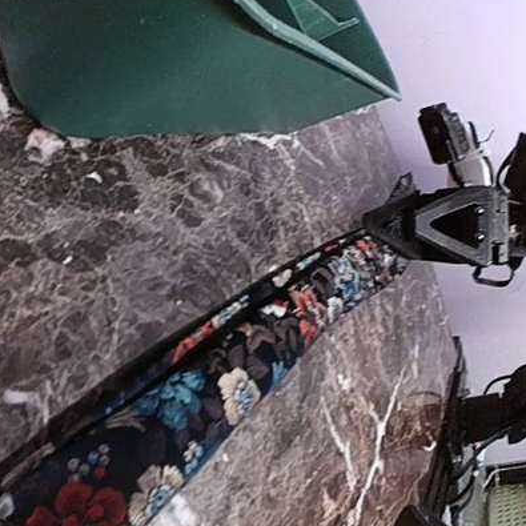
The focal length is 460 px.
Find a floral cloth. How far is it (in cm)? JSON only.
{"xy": [171, 408], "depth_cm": 14.3}
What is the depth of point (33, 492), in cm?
10.3
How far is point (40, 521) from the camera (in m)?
0.100
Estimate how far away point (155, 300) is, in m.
0.165
